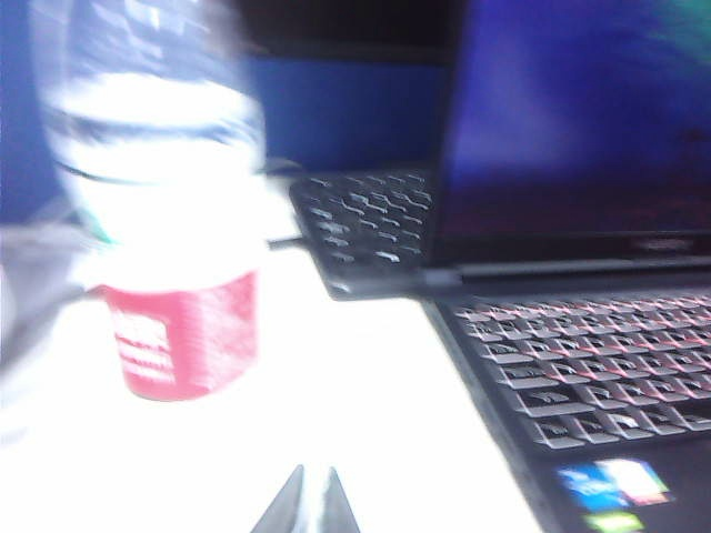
Input: I want to know how far pixel (261, 90) is from the camera. In millimeters, please.
Output: 499
Input: Camera distance of pixel (662, 383)? In millimeters, please.
Output: 268
Input: Give an estimate of the distance between pixel (28, 71) and pixel (577, 189). In millimeters, please.
Output: 447
Input: At what distance from the camera does pixel (28, 71) appear? In millimeters, please.
Output: 426
Input: need distance pixel (591, 372) to pixel (151, 494)
In millimeters, please.
Output: 221
Input: From where this photo was taken, how far away is pixel (591, 372)? In millimeters, please.
Output: 271
Input: Which one is closer to the lens, pixel (577, 189) or pixel (187, 114), in this image?
Output: pixel (187, 114)
Input: Depth estimate for pixel (151, 494), please. In millimeters, please.
Output: 210
